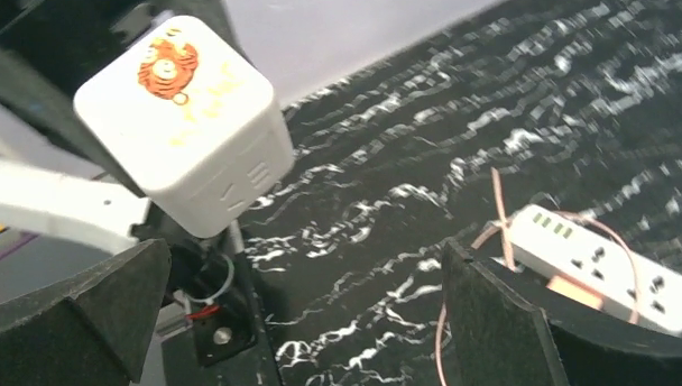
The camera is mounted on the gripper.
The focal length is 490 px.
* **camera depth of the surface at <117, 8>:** 0.23 meters
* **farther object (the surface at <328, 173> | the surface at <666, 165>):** the surface at <328, 173>
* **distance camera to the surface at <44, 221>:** 0.44 meters
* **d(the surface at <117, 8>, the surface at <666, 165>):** 0.52 meters
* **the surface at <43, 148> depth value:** 0.71 meters
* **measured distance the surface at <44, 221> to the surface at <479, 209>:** 0.44 meters
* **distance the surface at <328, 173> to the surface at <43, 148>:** 0.44 meters
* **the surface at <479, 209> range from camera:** 0.54 meters
